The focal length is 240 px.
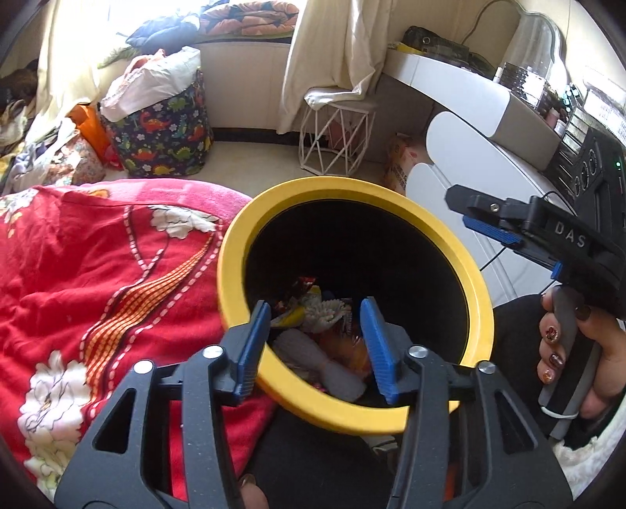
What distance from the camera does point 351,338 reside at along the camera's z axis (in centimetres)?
36.7

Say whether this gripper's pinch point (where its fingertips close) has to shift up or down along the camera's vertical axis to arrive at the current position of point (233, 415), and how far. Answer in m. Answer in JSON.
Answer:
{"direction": "down", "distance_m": 0.089}

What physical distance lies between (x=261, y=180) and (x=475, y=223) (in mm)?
1088

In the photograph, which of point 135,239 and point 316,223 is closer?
point 135,239

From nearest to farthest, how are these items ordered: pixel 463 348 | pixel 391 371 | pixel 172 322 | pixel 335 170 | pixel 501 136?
pixel 391 371 < pixel 172 322 < pixel 463 348 < pixel 501 136 < pixel 335 170

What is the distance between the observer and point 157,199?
24.3 centimetres

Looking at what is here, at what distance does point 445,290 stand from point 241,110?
1385mm

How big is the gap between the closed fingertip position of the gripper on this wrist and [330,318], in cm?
19.2

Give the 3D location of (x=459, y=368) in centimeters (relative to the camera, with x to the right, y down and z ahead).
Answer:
(5.3, 4.3, 6.6)

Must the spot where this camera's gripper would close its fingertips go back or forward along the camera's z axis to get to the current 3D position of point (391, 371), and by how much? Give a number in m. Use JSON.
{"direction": "back", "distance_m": 0.064}

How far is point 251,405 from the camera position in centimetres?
15.7

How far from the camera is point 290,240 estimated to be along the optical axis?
0.938ft

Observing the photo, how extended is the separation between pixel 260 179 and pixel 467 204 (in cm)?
112.5

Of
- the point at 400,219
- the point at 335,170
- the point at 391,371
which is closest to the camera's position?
the point at 391,371

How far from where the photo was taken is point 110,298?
0.15 metres

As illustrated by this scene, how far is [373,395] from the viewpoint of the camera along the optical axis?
0.979ft

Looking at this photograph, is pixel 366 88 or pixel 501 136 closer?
pixel 501 136

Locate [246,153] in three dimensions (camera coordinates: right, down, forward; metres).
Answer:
(-0.382, -0.549, 1.275)

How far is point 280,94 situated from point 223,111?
0.34 metres

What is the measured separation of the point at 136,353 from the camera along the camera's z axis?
13.1 cm

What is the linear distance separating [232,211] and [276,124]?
1225 millimetres

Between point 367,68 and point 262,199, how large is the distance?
3.366 ft

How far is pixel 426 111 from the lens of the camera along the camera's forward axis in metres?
1.17

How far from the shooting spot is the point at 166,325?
157mm

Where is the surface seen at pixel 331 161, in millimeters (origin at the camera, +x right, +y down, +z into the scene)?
(107, -485, 1271)

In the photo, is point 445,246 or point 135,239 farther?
point 445,246

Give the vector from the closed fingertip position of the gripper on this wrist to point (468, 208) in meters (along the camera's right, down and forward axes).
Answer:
(0.105, -0.062, 0.004)
